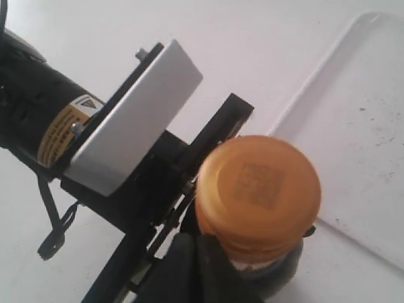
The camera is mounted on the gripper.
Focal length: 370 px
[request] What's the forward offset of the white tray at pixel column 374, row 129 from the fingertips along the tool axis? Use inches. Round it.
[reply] It's 11 inches.
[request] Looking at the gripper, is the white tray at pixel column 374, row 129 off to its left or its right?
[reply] Right for the white tray at pixel column 374, row 129.
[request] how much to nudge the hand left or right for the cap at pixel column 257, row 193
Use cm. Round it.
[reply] It comes to 2 centimetres right.
